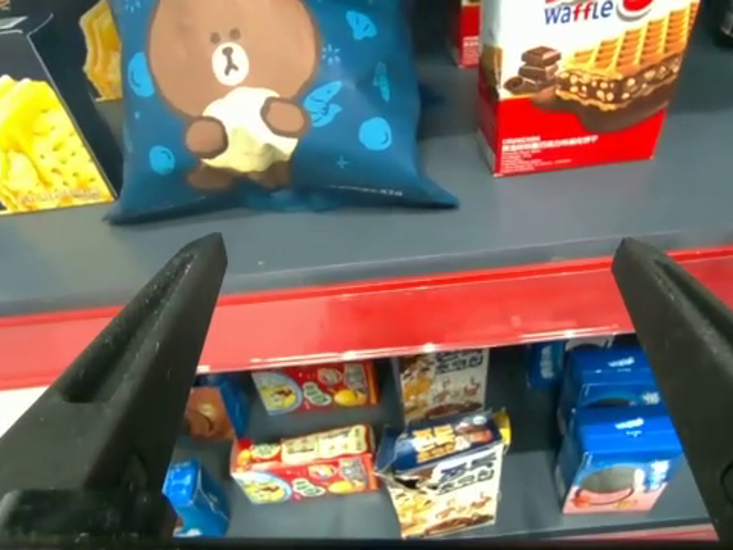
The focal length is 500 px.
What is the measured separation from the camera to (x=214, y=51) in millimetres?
236

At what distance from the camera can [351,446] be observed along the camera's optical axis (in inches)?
19.83

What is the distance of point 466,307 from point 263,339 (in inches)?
4.04

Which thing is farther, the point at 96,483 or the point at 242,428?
the point at 242,428

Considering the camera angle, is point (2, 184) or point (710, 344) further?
point (2, 184)

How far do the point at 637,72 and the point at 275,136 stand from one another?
19.1 centimetres

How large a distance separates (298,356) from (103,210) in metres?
0.159

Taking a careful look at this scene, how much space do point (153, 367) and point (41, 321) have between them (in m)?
0.215

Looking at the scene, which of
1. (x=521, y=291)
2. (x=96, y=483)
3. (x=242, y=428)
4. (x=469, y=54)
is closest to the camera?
(x=96, y=483)

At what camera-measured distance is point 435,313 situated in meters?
0.253

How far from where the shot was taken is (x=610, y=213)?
27.1cm

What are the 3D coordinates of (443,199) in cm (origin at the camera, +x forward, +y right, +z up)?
(27.6, 4.2, 4.1)

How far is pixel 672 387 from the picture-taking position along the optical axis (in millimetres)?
99

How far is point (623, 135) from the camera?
0.290 m

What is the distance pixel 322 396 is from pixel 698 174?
1.424ft

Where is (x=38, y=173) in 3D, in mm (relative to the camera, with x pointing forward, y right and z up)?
(307, -192, 60)

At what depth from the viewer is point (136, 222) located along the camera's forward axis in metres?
0.298

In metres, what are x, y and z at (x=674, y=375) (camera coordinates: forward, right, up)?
(0.099, 0.060, -0.020)

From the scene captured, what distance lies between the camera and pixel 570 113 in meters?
0.279

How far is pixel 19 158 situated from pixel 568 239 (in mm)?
309

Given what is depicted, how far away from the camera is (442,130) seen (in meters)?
0.349

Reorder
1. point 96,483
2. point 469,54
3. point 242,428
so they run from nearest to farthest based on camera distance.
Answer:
1. point 96,483
2. point 469,54
3. point 242,428

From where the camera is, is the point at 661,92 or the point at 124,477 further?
the point at 661,92
